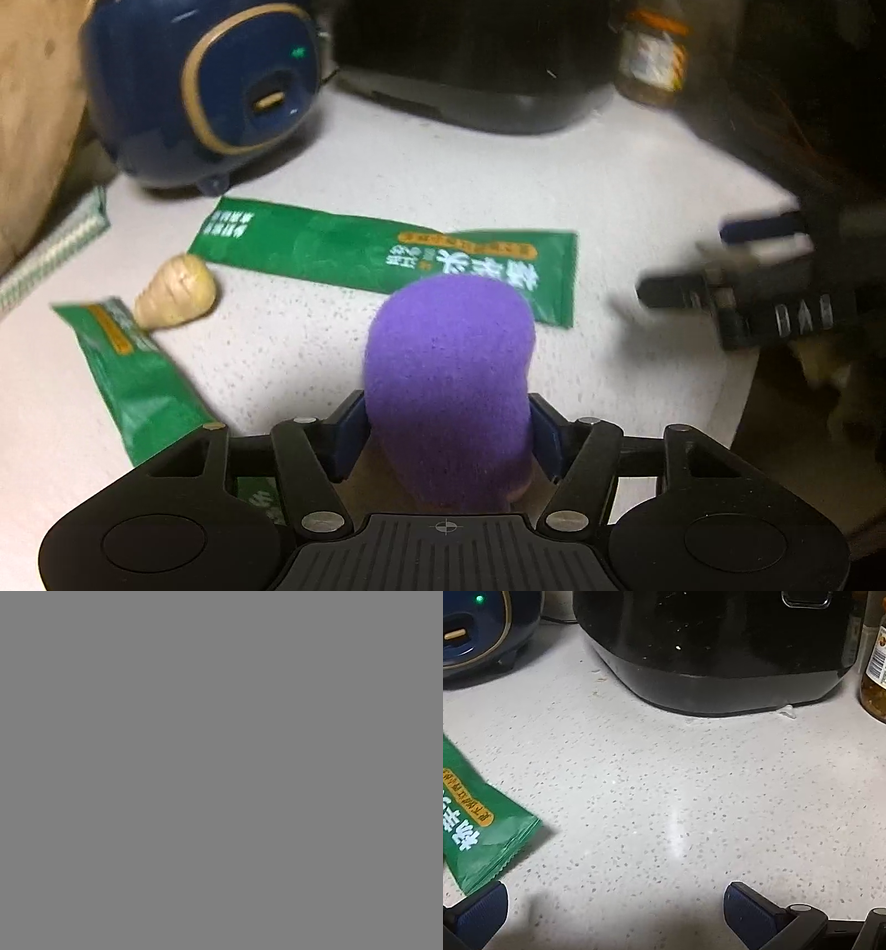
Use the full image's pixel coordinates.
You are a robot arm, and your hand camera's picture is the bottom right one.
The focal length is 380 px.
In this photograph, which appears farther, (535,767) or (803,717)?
(803,717)

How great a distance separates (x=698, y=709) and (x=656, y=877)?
6.19 inches

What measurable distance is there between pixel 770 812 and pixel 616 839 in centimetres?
9.8

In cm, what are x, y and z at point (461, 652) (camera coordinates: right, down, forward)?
(-18.9, -11.8, 31.4)

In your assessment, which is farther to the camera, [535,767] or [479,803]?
[535,767]

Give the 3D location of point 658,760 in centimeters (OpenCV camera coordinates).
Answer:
(-0.4, -0.7, 27.1)

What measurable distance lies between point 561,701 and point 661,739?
108 millimetres

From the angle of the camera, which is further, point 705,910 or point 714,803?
point 714,803

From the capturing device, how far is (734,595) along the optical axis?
237mm

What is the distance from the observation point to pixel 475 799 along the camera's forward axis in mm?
208

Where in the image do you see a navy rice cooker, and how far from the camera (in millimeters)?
(451, 604), 280 millimeters

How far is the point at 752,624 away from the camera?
0.828 feet

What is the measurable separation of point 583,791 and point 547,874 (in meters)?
0.067

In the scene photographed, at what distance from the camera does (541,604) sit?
384 mm

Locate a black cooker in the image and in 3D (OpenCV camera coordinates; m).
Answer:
(715,615), at (0.037, -0.106, 0.246)

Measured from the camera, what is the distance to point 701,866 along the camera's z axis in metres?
0.202

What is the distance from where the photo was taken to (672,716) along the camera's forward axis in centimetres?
31.7

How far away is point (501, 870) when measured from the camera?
0.624 ft

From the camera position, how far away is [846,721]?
1.084 ft
